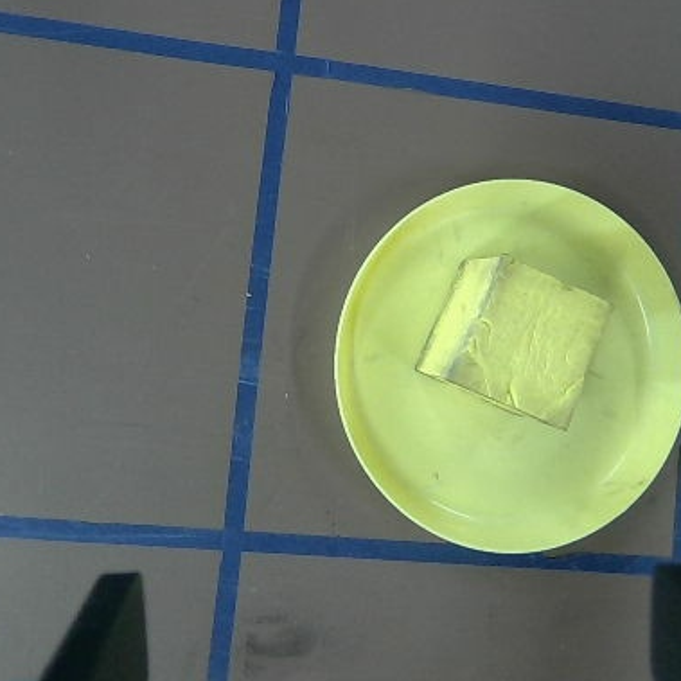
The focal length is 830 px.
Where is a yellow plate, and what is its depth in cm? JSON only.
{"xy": [491, 480], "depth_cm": 42.0}
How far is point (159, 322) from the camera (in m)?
0.40
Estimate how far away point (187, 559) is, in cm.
39.9
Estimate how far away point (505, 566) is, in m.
0.42
